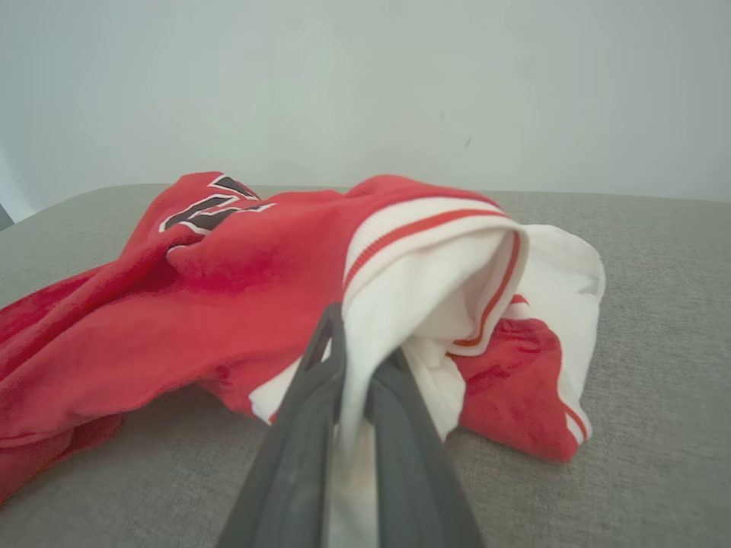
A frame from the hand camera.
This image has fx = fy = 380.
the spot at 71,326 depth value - 6.3 in
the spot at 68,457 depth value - 6.7 in
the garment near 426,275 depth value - 3.7 in
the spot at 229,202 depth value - 8.4 in
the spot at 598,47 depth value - 15.8 in
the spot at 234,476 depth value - 5.9 in
